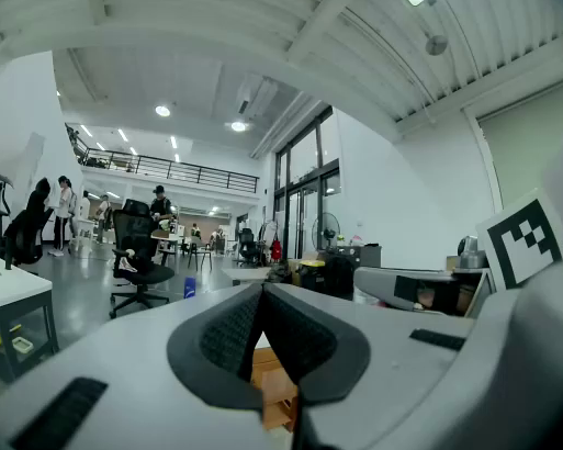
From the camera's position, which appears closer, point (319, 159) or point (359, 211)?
point (359, 211)

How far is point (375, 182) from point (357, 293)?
1827 millimetres

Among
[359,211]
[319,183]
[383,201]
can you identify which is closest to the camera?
[383,201]

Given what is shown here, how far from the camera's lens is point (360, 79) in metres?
1.435

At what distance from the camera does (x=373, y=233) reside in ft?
8.663

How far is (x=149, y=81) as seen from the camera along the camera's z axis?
3.325 meters

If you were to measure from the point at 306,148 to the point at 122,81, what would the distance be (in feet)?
23.296

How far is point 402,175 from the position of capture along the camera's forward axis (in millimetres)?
2207

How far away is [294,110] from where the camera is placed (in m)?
4.554

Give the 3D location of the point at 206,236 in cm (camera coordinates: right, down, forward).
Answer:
(-368.5, 64.0, 781.2)

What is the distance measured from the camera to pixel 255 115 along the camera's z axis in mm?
5308

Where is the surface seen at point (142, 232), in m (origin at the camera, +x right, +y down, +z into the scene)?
(-1.592, 0.131, 1.549)

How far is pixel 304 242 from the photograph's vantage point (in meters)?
4.770

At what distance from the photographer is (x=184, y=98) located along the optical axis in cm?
438.0

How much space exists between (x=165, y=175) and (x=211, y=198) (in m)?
2.244

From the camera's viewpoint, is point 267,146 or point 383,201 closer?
point 383,201

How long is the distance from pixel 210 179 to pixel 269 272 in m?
5.111

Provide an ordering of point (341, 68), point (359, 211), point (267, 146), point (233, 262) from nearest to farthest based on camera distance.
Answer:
point (341, 68), point (359, 211), point (233, 262), point (267, 146)

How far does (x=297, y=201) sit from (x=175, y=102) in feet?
19.420

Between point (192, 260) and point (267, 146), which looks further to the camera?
point (267, 146)

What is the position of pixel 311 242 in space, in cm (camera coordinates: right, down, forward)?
(79.6, 46.2, 451.9)

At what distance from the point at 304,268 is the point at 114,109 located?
356.67 inches

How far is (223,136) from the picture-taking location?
20.706 feet
